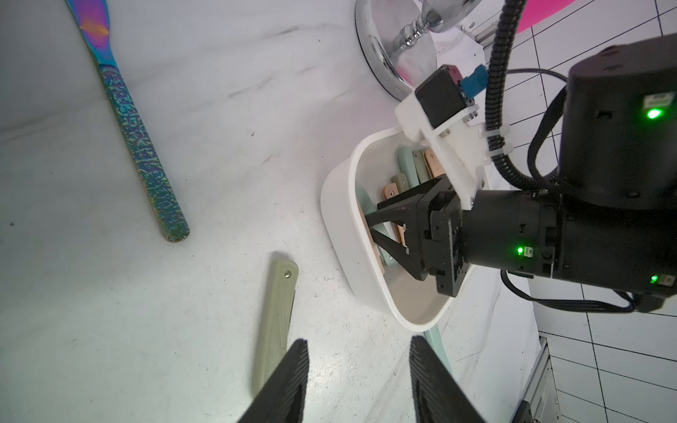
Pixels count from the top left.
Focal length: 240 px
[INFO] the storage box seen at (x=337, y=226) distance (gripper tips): 10.9 centimeters
